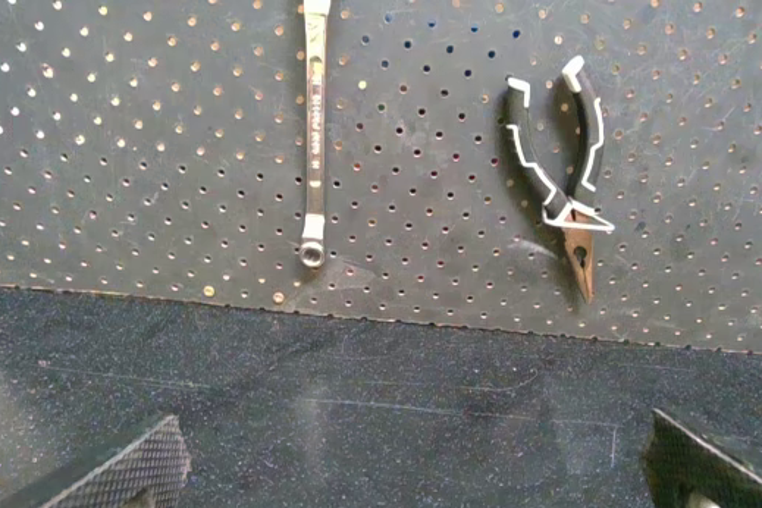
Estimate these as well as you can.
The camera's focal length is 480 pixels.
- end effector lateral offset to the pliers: 9.5cm right
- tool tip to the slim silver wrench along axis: 22.5cm
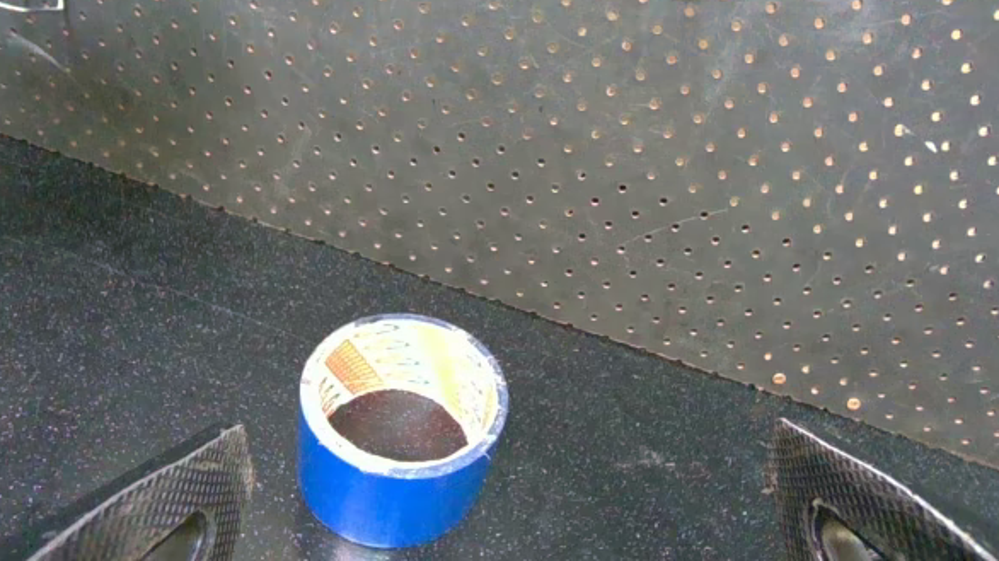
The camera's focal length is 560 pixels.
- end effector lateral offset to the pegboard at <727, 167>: 12.0cm right
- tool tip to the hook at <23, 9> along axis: 31.1cm
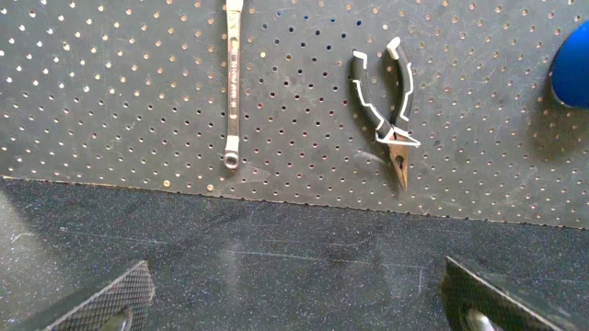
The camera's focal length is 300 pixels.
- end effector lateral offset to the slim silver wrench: 6.4cm left
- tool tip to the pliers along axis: 22.9cm
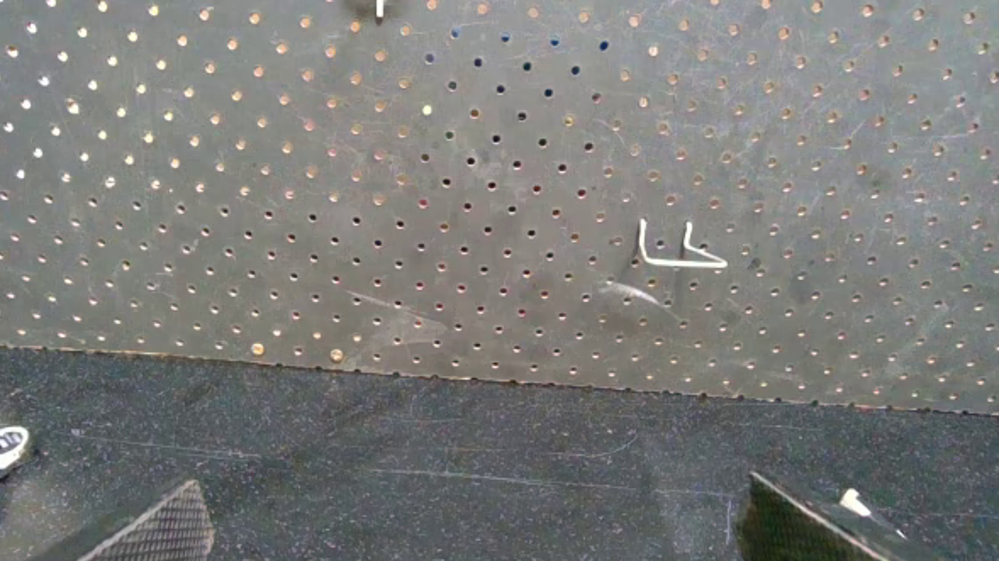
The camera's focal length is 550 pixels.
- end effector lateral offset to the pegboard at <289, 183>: 11.3cm left
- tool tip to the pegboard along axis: 23.5cm
